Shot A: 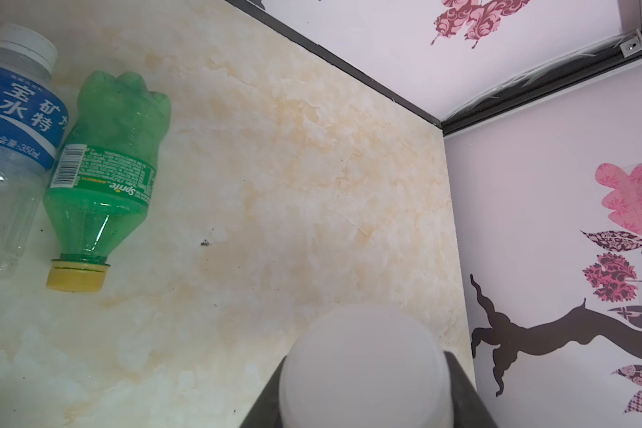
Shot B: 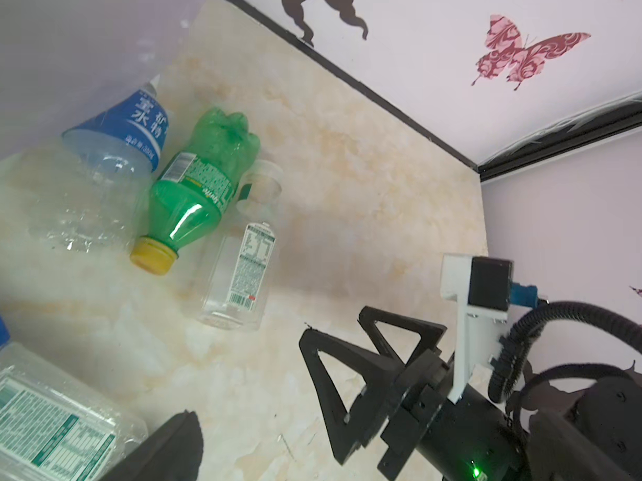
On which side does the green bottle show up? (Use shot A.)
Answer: left
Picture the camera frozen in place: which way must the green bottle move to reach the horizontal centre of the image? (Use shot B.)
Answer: right
